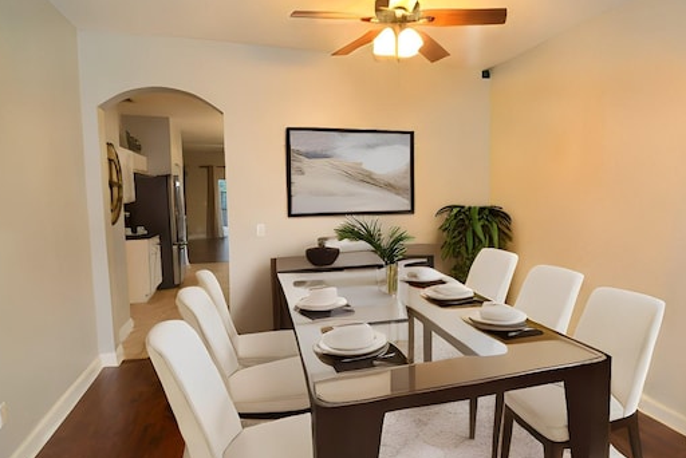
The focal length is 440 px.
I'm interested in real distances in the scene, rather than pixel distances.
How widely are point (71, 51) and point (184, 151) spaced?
30.4ft

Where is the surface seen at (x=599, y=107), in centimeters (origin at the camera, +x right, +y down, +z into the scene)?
(183, -86, 309)

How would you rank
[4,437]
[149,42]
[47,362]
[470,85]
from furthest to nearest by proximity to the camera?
[470,85] → [149,42] → [47,362] → [4,437]

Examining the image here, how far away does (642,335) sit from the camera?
175 centimetres

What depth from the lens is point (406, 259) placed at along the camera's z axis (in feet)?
12.7

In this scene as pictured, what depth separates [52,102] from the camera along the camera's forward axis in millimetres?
3023

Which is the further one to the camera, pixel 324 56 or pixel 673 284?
pixel 324 56

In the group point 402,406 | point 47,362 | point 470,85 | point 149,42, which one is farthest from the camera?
point 470,85

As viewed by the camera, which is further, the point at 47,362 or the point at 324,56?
the point at 324,56

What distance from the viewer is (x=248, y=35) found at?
360 centimetres

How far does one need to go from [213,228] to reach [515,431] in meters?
12.1

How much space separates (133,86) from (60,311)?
1.80 meters

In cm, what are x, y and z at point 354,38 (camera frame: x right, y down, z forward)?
(10, -153, 361)

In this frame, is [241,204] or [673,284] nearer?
[673,284]

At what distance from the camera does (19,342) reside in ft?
7.98

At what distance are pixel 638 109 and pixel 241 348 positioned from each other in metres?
2.87

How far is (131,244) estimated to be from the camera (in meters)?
5.80

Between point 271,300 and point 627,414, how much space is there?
2912 millimetres

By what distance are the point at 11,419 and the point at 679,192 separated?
3.85 metres

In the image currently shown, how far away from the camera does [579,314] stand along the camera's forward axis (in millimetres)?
3430

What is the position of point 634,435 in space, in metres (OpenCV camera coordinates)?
(1.26, 0.89, 1.84)

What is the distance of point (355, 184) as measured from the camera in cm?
416

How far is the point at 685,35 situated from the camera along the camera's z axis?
8.11 ft
